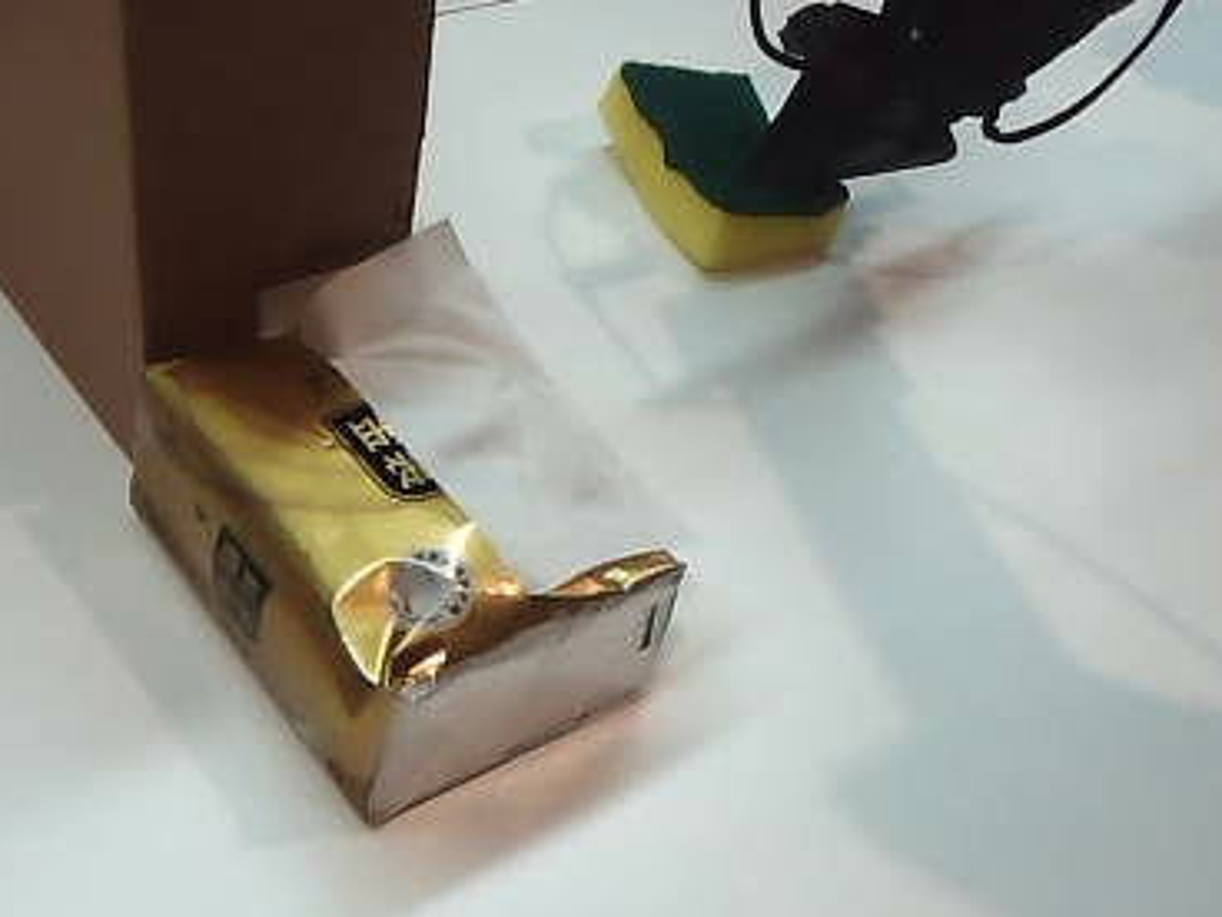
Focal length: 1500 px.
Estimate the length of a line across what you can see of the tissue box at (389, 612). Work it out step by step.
Real size ≈ 14.9 cm
Edges: (137, 468), (581, 722)
Size in pixels = sqrt((581 - 137)^2 + (722 - 468)^2) = 512 px
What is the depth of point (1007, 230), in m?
0.684
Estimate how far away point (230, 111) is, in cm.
39.2
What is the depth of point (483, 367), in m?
0.446
